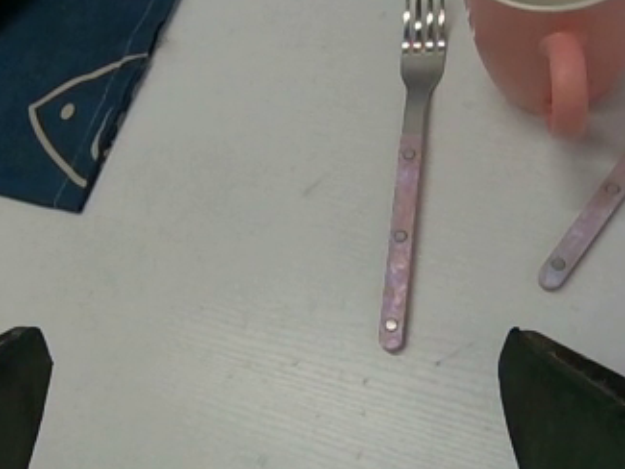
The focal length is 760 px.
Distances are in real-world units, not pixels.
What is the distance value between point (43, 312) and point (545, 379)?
362mm

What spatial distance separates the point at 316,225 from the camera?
1.334 feet

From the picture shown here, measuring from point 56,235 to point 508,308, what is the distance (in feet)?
0.864

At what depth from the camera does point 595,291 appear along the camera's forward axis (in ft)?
1.167

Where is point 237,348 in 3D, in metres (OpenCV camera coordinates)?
(-0.039, 0.059, 0.390)

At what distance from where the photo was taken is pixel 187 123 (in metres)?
0.456

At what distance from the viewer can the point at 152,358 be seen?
1.314 feet

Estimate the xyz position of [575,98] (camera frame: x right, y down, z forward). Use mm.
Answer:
(104, -54, 305)

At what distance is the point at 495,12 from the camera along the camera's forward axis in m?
0.321

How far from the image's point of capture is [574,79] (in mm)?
304

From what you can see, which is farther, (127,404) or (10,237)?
(10,237)

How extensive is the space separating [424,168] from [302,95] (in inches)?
3.47

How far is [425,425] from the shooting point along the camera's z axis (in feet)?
1.151

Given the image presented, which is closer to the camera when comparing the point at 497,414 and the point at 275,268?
the point at 497,414

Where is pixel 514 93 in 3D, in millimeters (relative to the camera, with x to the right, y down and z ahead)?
(98, -69, 375)

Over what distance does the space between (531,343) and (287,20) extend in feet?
1.218

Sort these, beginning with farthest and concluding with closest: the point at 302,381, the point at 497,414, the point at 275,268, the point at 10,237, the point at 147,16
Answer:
the point at 147,16
the point at 10,237
the point at 275,268
the point at 302,381
the point at 497,414

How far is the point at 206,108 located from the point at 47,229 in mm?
122

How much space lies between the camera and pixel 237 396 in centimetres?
38.0

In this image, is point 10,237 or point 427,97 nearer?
point 427,97

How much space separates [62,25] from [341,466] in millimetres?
354

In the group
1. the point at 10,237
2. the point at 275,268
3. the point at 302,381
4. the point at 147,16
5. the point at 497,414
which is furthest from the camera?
the point at 147,16

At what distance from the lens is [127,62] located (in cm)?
48.4
